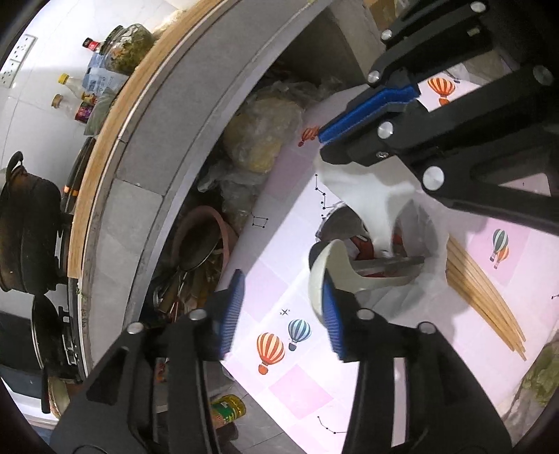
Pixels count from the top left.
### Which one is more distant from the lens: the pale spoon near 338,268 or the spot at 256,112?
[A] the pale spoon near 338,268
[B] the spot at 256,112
B

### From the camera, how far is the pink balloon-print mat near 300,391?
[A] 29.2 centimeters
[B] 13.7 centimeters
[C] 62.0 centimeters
A

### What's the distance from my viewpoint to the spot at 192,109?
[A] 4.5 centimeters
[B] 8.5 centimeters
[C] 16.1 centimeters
C

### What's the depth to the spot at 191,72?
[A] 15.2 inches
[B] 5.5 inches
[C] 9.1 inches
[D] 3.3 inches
B

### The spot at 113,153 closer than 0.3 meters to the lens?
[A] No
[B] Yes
B

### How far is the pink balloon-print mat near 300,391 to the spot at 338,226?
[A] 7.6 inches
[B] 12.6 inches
B

